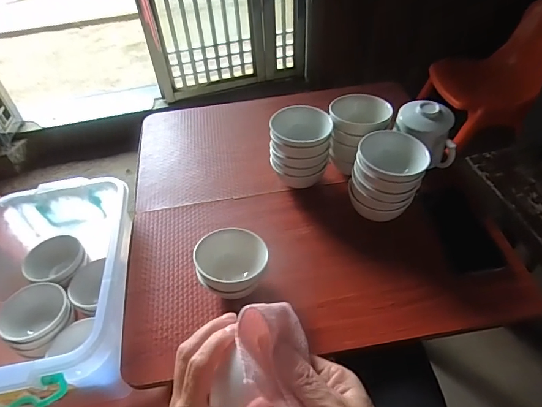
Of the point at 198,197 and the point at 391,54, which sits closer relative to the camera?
the point at 198,197

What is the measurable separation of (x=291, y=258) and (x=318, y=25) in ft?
3.70

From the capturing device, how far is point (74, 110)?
159.5cm

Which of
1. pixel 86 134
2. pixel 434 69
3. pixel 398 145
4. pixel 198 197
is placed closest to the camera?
pixel 398 145

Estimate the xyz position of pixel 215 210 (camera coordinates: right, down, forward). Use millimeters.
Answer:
(-95, 12, 668)

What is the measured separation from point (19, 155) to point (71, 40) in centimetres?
112.8

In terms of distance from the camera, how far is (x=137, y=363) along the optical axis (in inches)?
20.01

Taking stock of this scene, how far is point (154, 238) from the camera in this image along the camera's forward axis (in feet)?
2.08

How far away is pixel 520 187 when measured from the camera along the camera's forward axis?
70.4 cm

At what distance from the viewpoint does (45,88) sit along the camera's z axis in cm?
197.8

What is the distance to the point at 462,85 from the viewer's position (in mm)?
1309

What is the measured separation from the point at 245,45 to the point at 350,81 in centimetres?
42.7

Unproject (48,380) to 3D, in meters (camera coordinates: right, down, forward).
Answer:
(-0.263, 0.210, 0.464)

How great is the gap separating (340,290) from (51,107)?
156.1cm

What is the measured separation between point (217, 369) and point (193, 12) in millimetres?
1355

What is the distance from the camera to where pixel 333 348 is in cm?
51.2

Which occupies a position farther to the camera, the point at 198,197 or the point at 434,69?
the point at 434,69

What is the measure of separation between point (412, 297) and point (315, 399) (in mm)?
333

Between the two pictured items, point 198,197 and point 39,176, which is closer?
point 198,197

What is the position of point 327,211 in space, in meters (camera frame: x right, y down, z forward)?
(0.094, 0.013, 0.655)

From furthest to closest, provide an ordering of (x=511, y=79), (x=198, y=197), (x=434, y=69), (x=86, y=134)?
(x=86, y=134) → (x=434, y=69) → (x=511, y=79) → (x=198, y=197)

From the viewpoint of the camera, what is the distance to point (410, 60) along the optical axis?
1.38m

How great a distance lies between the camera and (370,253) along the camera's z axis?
605mm
